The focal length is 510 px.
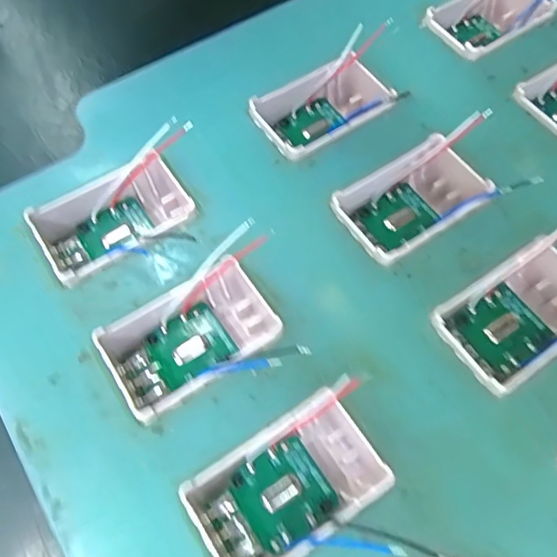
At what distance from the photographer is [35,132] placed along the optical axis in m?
0.27

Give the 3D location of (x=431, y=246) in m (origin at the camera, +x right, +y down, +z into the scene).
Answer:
(0.032, -0.007, 0.105)

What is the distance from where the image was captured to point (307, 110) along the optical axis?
0.430 ft

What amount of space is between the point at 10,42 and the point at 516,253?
0.24m

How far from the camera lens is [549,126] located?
119mm

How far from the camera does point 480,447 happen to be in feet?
0.29

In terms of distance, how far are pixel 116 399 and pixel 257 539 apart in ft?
0.12

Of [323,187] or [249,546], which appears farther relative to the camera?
[323,187]

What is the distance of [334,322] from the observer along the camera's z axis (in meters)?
0.10

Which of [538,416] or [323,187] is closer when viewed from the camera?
[538,416]

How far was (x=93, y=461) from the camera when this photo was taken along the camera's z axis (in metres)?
0.09

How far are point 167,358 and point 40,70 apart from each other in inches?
8.34

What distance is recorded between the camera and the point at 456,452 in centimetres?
8.8

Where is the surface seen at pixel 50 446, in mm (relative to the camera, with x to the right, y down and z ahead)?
(-39, 29, 88)

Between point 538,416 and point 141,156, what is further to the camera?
point 141,156

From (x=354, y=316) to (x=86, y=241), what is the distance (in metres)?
0.06

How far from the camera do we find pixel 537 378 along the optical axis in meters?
0.09

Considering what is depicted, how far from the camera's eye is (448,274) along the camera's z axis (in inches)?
4.05

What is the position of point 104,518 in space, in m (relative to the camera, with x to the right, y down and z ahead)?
(-0.028, 0.039, 0.083)

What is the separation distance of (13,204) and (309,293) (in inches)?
2.57

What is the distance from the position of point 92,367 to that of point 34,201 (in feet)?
0.13
